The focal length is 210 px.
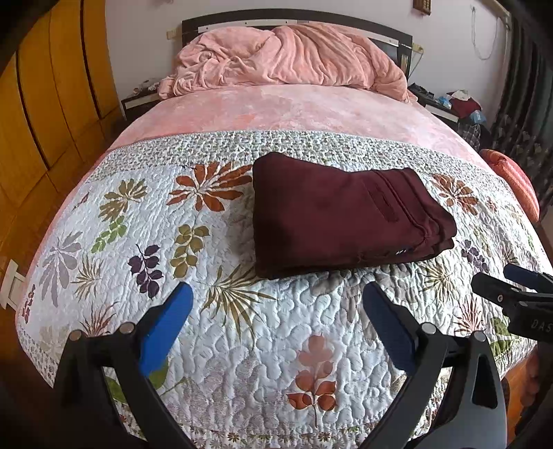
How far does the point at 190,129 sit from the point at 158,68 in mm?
1536

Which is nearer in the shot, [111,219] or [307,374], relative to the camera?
[307,374]

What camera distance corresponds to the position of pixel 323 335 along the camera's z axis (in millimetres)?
230

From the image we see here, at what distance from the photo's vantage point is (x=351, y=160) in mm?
455

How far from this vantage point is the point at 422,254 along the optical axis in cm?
24.6

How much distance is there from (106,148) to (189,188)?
1.79 metres

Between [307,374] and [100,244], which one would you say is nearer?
[307,374]

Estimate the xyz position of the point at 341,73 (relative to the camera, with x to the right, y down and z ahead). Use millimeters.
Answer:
(360, -884, 940)

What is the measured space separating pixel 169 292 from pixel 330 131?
1.881 ft

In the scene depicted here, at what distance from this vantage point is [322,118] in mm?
634

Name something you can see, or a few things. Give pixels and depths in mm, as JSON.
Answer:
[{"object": "pink blanket", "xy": [287, 55], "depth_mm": 867}, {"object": "flowery quilt", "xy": [242, 345], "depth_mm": 220}, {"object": "pants", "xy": [342, 218], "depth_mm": 265}]

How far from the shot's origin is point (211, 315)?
0.24 metres

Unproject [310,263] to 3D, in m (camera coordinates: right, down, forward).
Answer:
(0.036, 0.039, 0.233)

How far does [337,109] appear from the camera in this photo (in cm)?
71.4

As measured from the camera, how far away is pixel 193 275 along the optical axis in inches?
10.70

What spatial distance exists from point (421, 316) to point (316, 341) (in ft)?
0.52

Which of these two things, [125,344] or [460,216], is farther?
[460,216]

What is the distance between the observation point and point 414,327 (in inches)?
2.59
